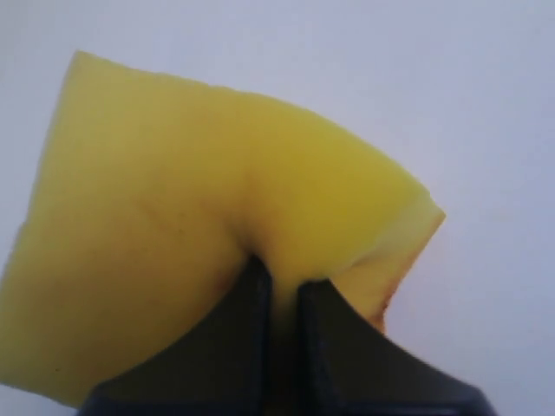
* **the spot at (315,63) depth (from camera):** 7 in
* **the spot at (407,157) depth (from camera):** 6 in
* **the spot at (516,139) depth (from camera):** 5 in
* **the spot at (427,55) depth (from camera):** 6 in
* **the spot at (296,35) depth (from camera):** 7 in
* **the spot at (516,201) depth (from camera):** 5 in
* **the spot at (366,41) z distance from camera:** 7 in
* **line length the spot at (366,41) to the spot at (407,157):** 2 in
